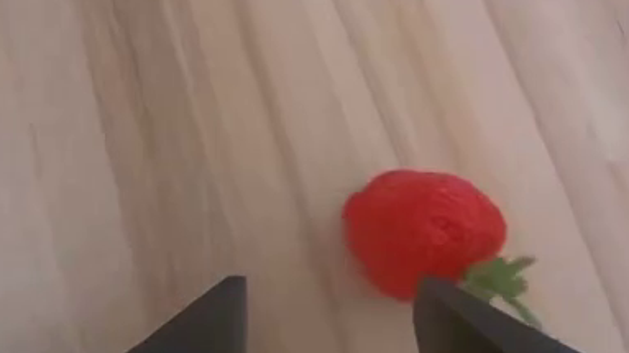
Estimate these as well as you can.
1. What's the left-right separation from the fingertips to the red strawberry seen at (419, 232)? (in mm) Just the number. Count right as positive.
23
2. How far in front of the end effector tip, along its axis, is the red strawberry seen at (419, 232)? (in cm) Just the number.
3.0
